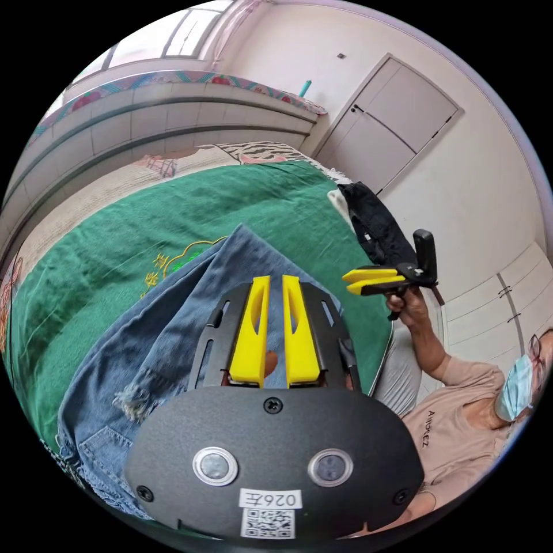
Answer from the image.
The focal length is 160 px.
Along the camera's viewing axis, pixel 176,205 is 41.0 centimetres out.
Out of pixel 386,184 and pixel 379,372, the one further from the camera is pixel 386,184.
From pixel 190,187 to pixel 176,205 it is 10.4 centimetres.
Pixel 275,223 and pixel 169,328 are 46.2 centimetres apart.
